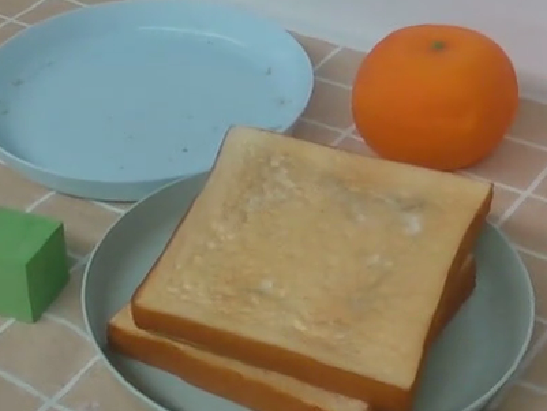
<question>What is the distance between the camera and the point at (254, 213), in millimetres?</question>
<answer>530 millimetres.</answer>
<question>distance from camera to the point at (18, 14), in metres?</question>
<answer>0.770 metres.</answer>
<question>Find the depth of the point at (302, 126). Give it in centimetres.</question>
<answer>66.9 centimetres.</answer>
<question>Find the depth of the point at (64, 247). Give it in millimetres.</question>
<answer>553 millimetres.</answer>
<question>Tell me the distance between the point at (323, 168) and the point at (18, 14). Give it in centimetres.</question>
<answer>30.6 centimetres.</answer>
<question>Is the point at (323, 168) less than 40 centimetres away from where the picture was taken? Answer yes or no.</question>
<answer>No.</answer>
